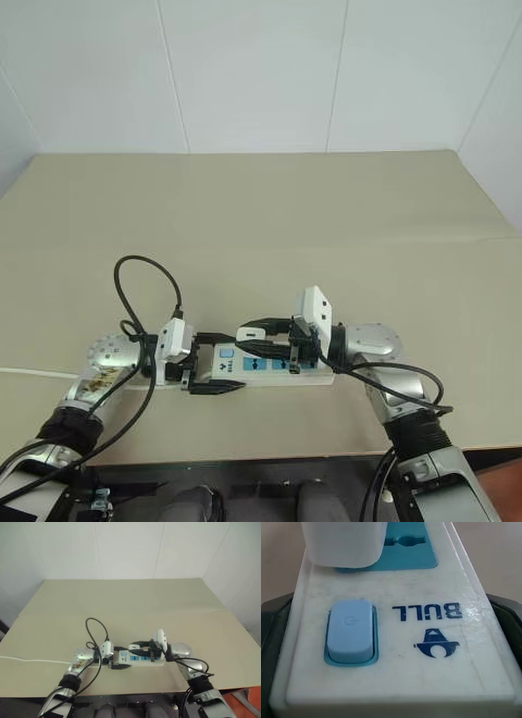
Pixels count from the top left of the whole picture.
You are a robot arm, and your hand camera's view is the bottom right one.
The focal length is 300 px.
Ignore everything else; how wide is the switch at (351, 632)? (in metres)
0.011 m
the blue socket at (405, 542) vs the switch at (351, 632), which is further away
The blue socket
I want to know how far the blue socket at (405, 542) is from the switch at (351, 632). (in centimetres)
5.0 cm
